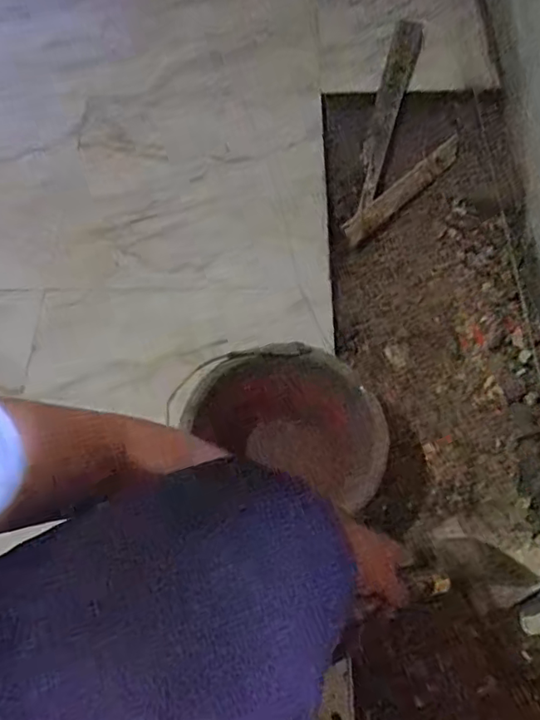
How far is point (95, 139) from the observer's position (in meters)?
1.105

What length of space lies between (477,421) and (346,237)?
0.395 metres

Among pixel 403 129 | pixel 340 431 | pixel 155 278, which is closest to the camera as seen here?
pixel 340 431

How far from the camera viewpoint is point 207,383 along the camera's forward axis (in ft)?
2.403

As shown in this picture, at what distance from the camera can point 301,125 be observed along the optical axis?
114.9 centimetres

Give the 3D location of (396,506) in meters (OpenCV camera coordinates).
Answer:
(0.192, 0.222, 0.842)

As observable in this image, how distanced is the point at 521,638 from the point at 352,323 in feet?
1.703

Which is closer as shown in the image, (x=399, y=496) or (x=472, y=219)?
(x=399, y=496)

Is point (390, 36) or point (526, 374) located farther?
point (390, 36)

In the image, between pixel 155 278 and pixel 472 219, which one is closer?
pixel 155 278

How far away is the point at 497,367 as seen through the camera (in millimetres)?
926

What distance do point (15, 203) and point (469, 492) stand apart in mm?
951

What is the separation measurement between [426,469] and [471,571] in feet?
0.582

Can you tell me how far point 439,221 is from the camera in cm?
105.9

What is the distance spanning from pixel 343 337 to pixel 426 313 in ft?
0.515

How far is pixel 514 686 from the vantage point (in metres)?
0.712

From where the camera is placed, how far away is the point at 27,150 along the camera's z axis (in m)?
1.108

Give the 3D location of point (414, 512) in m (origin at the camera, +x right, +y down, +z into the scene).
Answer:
(0.218, 0.229, 0.839)

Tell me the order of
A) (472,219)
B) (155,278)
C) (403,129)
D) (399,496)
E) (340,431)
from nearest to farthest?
(340,431) → (399,496) → (155,278) → (472,219) → (403,129)

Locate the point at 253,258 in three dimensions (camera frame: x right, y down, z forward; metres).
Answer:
(-0.028, -0.179, 0.978)

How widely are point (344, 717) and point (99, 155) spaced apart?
1.046 meters

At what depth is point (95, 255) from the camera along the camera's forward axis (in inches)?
39.72

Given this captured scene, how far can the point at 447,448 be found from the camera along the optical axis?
862 millimetres
